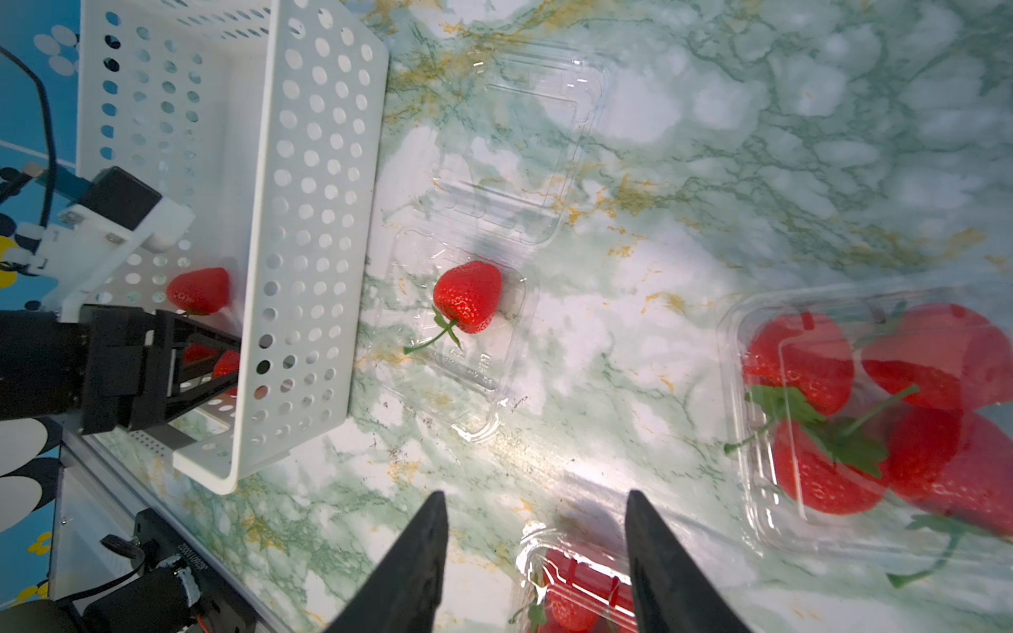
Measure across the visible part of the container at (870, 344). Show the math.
True size ~ 12.3 cm
Edge pixels: (865, 284), (865, 561)
Size in pixels = 561 - 284 = 277 px
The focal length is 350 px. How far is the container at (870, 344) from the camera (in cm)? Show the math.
Depth = focal length * true size / size in pixels = 350 * 12.3 / 277 = 15.5 cm
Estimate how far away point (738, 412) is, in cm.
18.4
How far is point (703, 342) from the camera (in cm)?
18.9
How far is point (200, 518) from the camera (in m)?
0.377
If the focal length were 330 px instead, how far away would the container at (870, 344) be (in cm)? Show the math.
Depth = focal length * true size / size in pixels = 330 * 12.3 / 277 = 14.7 cm
